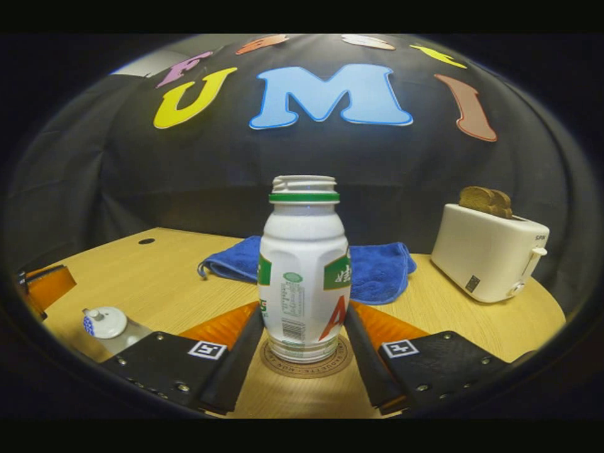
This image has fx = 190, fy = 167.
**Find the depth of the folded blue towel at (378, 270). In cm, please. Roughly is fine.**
29 cm

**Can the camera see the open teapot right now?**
no

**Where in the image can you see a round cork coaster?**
(306, 367)

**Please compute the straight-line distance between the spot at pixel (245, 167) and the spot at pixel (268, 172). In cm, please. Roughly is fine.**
6 cm

